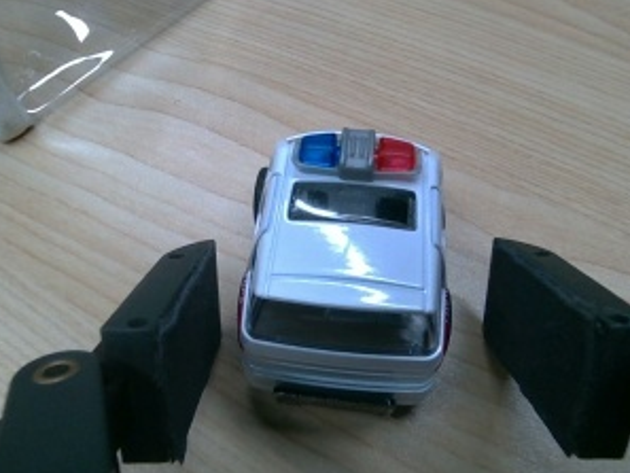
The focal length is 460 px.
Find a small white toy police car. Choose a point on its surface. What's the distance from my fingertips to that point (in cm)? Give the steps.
Where the fingertips would meet: at (349, 266), depth ≈ 11.2 cm
Small white toy police car: at (346, 272), depth ≈ 7.7 cm
Ahead = object depth - fingertip depth = 7.7 - 11.2 = -3.5 cm
Right of the fingertips ≈ -0.3 cm
Down from the fingertips ≈ -0.1 cm
Distance = √(ahead² + right² + down²) = √((-3.5)² + (-0.3)² + (-0.1)²) = 3.5 cm
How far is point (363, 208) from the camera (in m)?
0.086
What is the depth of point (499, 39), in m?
0.159
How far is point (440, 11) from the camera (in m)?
0.167
